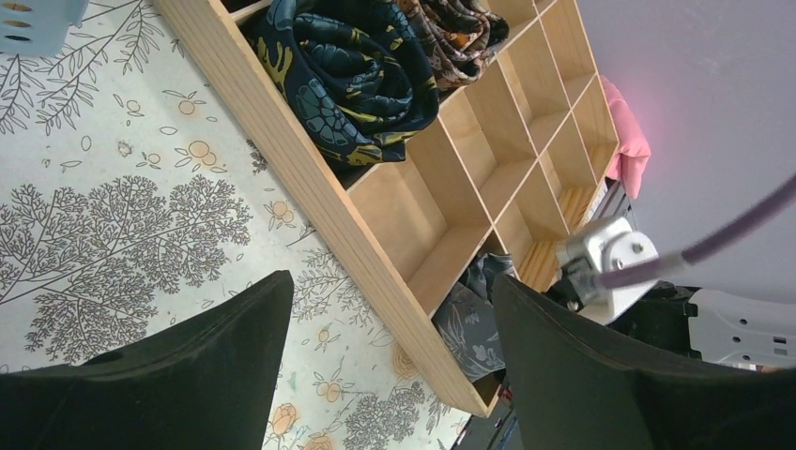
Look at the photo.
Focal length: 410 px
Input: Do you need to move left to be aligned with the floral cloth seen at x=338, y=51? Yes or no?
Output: yes
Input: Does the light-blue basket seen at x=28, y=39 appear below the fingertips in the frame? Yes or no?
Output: no
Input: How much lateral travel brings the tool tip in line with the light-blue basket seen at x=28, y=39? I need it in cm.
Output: 16.7 cm left
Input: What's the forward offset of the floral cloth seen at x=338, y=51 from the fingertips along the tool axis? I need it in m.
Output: around 0.157 m
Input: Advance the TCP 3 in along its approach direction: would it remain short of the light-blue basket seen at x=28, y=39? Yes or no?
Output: yes
